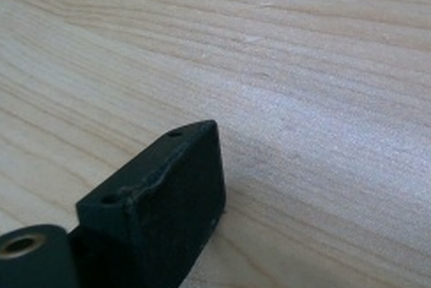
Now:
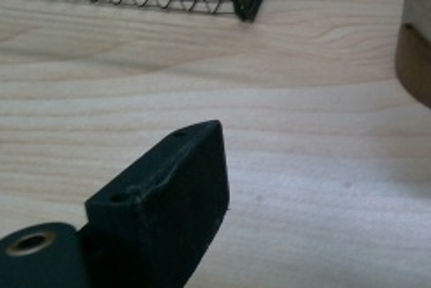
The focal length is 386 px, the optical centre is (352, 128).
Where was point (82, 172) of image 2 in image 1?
[283, 56]
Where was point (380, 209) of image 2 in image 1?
out of view
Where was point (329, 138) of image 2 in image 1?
out of view
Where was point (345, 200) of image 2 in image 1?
out of view
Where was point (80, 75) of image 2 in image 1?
out of view
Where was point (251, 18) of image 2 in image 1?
out of view
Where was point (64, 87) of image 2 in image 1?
out of view
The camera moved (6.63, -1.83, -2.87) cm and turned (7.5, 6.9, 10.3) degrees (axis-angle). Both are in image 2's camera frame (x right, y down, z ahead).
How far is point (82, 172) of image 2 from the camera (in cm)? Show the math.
Match in image 1: (283, 56)
Lens distortion: small
Corrected for the turn = (283, 56) rotated by (-7.5, -6.9, -10.3) degrees = (228, 124)
Disparity in x = 228 - 82 = 146 px
Pixels from centre = 228 - 352 = -124 px
Depth = (focal length × move right - pixels from centre × move ahead) / disparity = (386 × 6.63 - (-124) × (-2.87)) / 146 = (2559.18 - 355.88) / 146 = 2203.3 / 146 = 15.1 cm
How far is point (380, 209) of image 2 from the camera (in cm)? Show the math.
Match in image 1: out of view, so can't triangulate
Depth ≈ 14.1 cm
